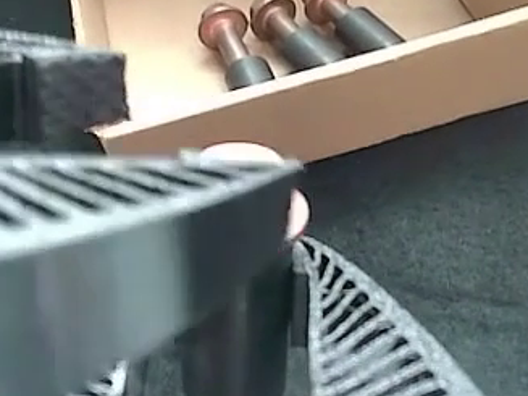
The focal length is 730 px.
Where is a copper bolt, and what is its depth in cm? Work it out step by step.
Pixel: (225, 25)
Opposite edges: (199, 35), (246, 32)
Apparent size = sqrt((246 - 199)^2 + (35 - 32)^2) = 47 px
Actual size: about 2.0 cm
Distance = focal length * actual size / apparent size = 730 * 2.0 / 47 = 31.1 cm
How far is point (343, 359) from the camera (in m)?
0.101
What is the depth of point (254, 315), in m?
0.121
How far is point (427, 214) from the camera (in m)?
0.252
